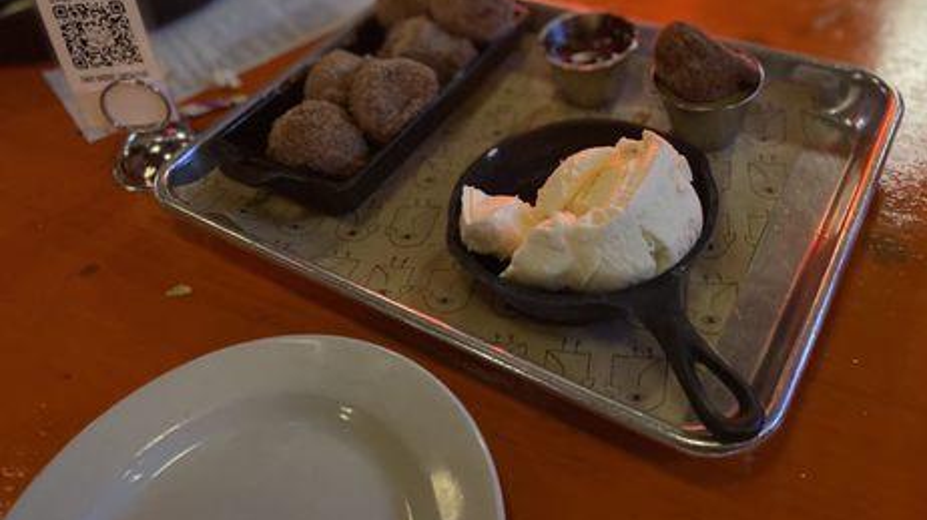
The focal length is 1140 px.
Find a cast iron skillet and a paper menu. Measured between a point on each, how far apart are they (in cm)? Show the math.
Cast iron skillet: at (635, 300), depth: about 47.5 cm
Paper menu: at (261, 19), depth: about 77.6 cm
Difference in the image plane: about 27.1 cm
Depth difference = 77.6 - 47.5 = 30.1 cm
Distance = sqrt(difference in the image plane^2 + depth difference^2) = sqrt(27.1^2 + 30.1^2) = 40.5 cm
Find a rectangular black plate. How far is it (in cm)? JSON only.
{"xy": [382, 157], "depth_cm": 57.3}
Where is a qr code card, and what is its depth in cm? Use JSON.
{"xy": [95, 35], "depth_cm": 59.5}
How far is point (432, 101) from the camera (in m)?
0.605
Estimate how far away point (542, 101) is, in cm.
64.9
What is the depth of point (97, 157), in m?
0.649
